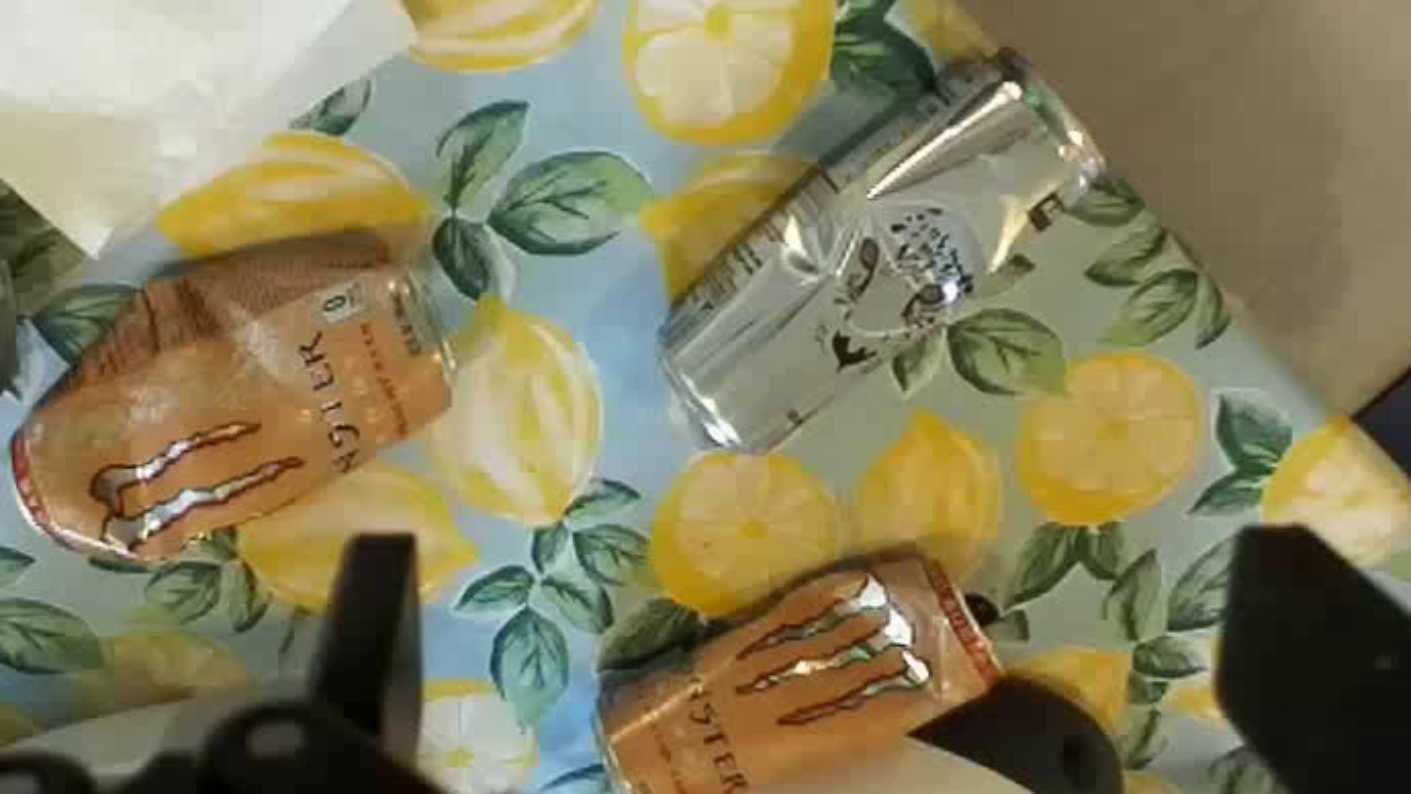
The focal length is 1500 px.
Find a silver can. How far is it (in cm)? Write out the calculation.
Location: (853, 271)
Endpoints: (677, 393), (1070, 113)
Size in the image = √((1070 - 677)² + (393 - 113)²) = 483 px
True size ≈ 15.4 cm
Depth = focal length × true size / size in the image = 1500 × 15.4 / 483 = 47.8 cm
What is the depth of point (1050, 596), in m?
0.625
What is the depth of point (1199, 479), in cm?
60.7
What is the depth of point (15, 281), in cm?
50.8
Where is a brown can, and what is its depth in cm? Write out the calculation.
Location: (262, 373)
Endpoints: (14, 480), (425, 303)
Size in the image = √((425 - 14)² + (480 - 303)²) = 447 px
True size ≈ 14.7 cm
Depth = focal length × true size / size in the image = 1500 × 14.7 / 447 = 49.3 cm
